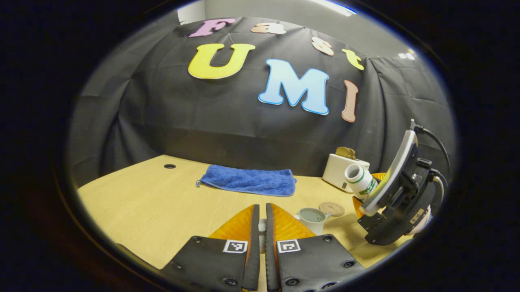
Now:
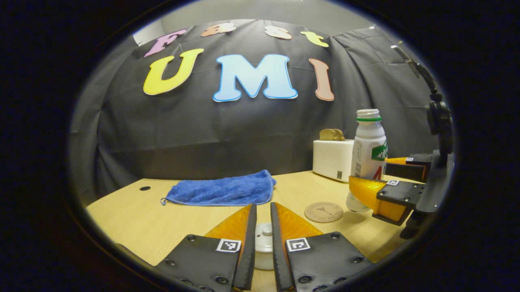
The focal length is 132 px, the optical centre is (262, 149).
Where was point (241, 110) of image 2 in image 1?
[280, 115]
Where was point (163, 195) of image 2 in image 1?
[197, 177]
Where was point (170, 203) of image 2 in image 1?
[204, 186]
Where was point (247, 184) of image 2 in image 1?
[275, 179]
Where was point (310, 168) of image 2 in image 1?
[320, 176]
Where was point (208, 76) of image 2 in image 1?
[255, 74]
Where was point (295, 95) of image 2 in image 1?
[326, 113]
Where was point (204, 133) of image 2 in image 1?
[243, 127]
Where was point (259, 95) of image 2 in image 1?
[298, 105]
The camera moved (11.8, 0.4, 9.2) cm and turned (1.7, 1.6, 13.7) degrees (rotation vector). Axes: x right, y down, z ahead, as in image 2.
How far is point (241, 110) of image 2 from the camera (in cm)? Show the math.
In image 1: (280, 115)
Lens distortion: too large to triangulate
Depth ~ 55.6 cm
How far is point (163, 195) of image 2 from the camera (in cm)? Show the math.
In image 1: (197, 177)
Lens distortion: too large to triangulate
Depth ~ 34.3 cm
